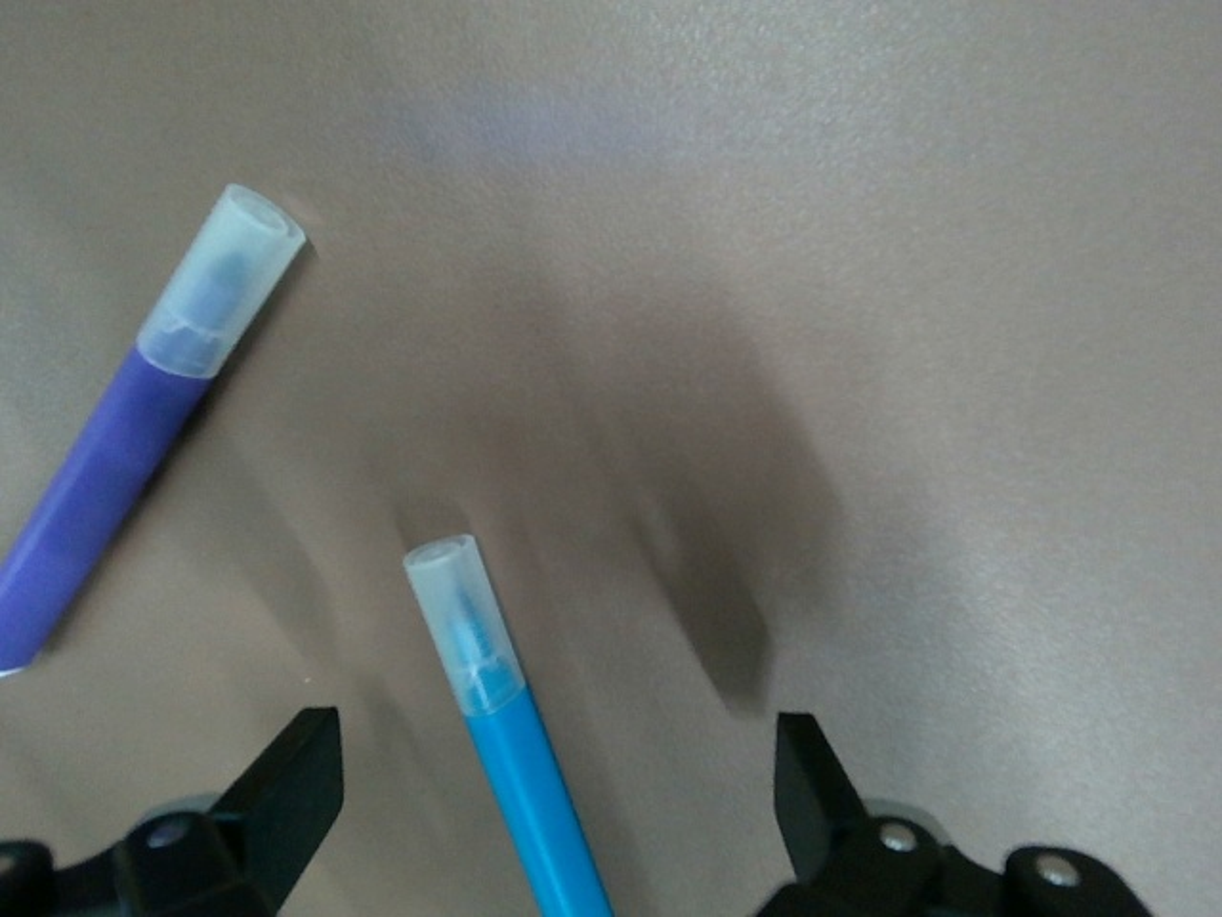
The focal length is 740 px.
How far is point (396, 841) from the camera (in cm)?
18.3
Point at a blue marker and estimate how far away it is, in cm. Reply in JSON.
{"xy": [516, 767], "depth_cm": 16.1}
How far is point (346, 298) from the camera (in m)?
0.146
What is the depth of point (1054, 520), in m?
0.142
